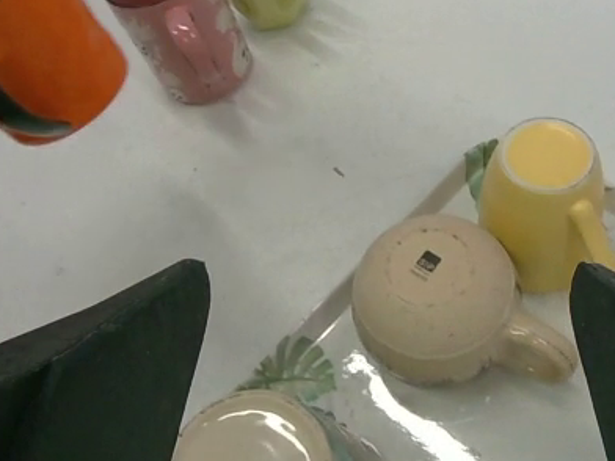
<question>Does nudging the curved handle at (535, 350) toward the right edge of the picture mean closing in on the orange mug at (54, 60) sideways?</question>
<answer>No</answer>
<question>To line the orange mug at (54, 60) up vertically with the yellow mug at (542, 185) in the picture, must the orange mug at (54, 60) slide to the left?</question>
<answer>No</answer>
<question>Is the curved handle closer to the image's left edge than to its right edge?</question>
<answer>No</answer>
